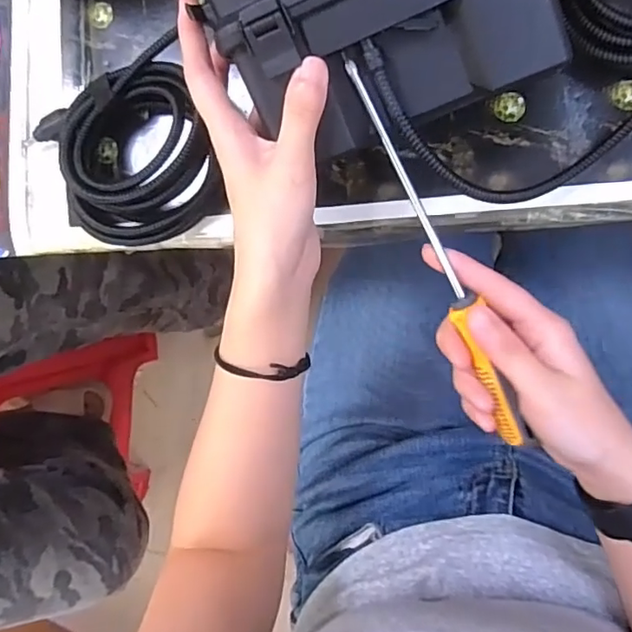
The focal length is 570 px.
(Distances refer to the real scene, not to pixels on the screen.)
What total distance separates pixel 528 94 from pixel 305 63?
16.2 centimetres

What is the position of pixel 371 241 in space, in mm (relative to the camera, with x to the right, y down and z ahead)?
(41, -55, 404)

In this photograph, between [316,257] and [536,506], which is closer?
[316,257]

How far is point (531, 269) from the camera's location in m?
0.551

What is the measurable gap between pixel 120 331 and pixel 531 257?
630 millimetres

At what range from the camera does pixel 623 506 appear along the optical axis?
0.316m

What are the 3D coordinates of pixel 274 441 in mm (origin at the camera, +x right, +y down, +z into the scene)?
(-26, 79, 375)

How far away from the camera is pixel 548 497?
1.447ft

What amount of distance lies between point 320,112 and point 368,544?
302mm

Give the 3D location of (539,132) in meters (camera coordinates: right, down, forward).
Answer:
(0.146, -0.120, 0.352)

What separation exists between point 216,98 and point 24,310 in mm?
528

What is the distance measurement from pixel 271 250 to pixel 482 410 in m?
0.148

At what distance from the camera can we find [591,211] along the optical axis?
35.4 centimetres

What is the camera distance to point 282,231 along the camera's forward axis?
0.295 meters

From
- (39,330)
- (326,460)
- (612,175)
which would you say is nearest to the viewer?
(612,175)

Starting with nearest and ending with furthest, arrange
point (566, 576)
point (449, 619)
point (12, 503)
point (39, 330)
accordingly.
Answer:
point (449, 619) < point (566, 576) < point (12, 503) < point (39, 330)

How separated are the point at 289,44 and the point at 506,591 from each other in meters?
0.364

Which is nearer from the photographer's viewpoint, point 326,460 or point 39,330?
point 326,460

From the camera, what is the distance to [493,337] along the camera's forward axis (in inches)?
11.90

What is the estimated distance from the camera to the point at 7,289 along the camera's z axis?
2.282ft

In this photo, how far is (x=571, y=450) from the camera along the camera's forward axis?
302 mm

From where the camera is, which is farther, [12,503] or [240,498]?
[12,503]

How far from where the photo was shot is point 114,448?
0.959m
